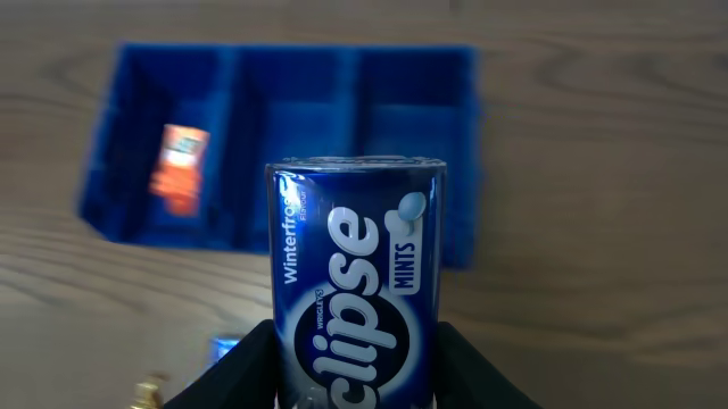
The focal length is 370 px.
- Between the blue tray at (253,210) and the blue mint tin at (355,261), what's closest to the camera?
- The blue mint tin
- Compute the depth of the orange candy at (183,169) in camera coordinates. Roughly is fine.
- About 32 centimeters
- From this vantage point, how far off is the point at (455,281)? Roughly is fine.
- About 32 centimeters
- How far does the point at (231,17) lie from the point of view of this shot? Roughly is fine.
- About 42 centimeters
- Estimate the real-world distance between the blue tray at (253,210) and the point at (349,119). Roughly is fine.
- About 13 centimeters
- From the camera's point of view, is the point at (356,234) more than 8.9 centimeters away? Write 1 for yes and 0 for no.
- 0
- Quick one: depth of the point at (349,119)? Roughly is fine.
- About 28 centimeters
